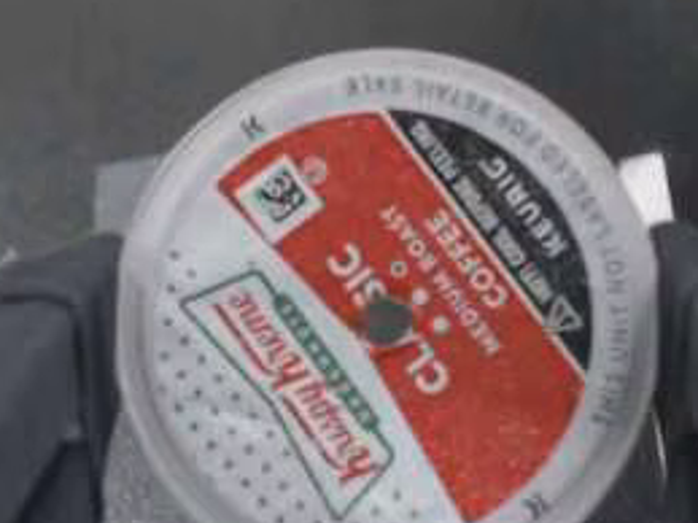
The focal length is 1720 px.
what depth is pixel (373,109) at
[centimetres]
11.9 cm.
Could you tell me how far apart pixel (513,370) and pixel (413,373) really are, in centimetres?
0.7 cm.
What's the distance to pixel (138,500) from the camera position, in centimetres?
32.3 cm.
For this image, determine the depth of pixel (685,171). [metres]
0.336 m.
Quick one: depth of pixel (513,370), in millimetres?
116 mm.
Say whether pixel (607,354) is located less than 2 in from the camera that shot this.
Nope.
